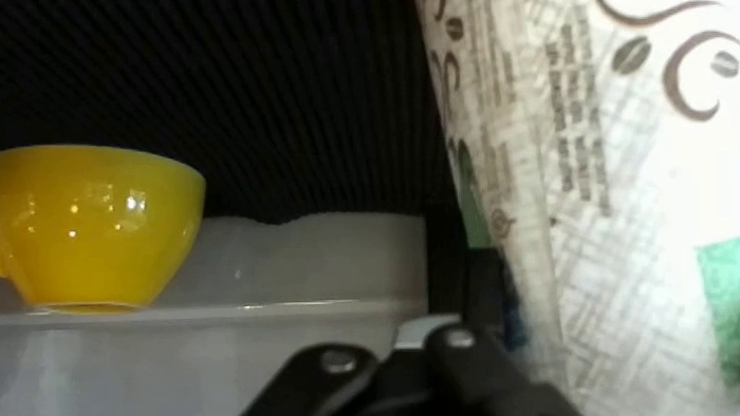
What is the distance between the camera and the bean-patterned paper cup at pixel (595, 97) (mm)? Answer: The bean-patterned paper cup at pixel (595, 97) sits about 129 mm away.
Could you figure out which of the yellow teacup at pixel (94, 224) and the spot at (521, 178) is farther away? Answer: That's the yellow teacup at pixel (94, 224).
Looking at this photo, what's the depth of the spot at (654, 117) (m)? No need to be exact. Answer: Close to 0.13 m.
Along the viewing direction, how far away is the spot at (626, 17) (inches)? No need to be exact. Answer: Approximately 5 in.
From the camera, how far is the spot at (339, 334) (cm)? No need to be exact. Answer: Estimated at 42 cm.
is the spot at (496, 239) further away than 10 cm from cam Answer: Yes
